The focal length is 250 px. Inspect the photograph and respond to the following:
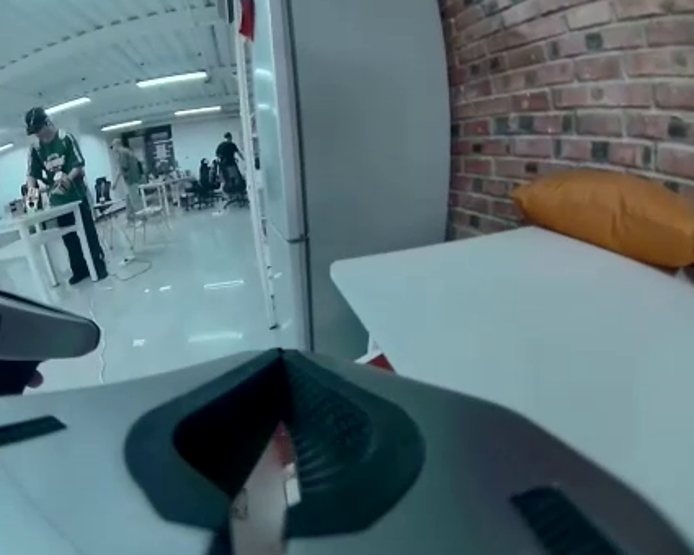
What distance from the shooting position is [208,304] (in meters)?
1.50

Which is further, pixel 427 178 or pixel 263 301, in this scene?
pixel 263 301

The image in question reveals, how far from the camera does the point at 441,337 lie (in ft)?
0.72

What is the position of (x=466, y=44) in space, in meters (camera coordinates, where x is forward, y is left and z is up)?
(0.537, -0.415, 0.673)

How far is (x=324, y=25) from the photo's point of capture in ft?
1.29

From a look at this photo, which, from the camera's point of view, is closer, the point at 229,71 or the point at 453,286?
the point at 453,286

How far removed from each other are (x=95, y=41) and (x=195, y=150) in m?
2.14

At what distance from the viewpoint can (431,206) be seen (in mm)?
751

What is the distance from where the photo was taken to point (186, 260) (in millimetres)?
2093

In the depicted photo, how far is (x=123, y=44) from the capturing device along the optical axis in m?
1.37

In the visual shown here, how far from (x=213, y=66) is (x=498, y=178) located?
4.19m

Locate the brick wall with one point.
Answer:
(608, 5)

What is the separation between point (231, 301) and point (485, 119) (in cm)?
165.8

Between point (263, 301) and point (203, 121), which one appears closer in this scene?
point (263, 301)

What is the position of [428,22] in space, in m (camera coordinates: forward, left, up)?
(0.491, -0.292, 0.718)

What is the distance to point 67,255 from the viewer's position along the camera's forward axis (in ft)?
4.47

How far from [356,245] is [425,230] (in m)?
0.25

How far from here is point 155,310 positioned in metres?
1.35
